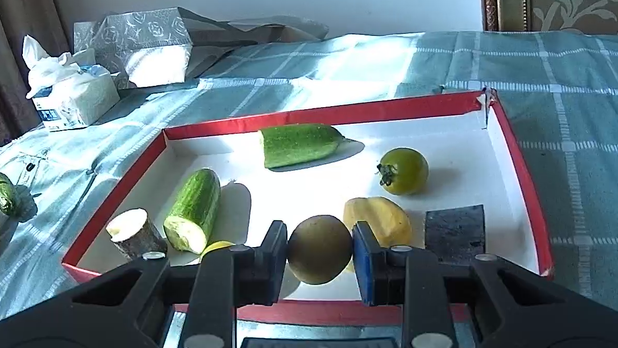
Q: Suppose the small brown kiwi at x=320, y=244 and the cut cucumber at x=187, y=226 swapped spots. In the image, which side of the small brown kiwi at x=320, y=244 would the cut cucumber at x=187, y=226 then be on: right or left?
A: Right.
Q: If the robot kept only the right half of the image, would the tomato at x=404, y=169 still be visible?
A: Yes.
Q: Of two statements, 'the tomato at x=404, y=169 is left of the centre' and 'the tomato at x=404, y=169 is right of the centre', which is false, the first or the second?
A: The first.
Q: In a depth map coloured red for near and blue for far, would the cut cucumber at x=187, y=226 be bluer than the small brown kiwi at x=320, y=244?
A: Yes.
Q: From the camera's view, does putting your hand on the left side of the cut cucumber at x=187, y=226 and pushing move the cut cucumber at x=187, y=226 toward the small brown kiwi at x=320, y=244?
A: Yes.
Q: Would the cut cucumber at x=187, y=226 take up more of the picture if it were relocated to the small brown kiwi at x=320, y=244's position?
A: Yes.
